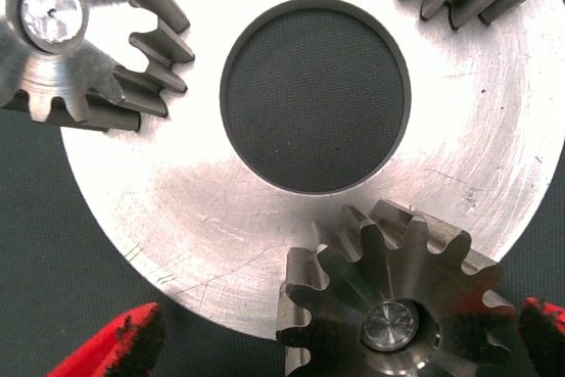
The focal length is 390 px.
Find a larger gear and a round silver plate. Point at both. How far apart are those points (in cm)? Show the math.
Larger gear: pixel (391, 332), depth ≈ 8.7 cm
Round silver plate: pixel (182, 221), depth ≈ 10.9 cm
Difference across the image ≈ 5.9 cm
Depth difference = 10.9 − 8.7 = 2.2 cm
Distance = √(difference across the image² + depth difference²) = √(5.9² + 2.2²) = 6.3 cm
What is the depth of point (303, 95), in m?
0.111
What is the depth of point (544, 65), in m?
0.106
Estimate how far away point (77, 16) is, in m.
0.076
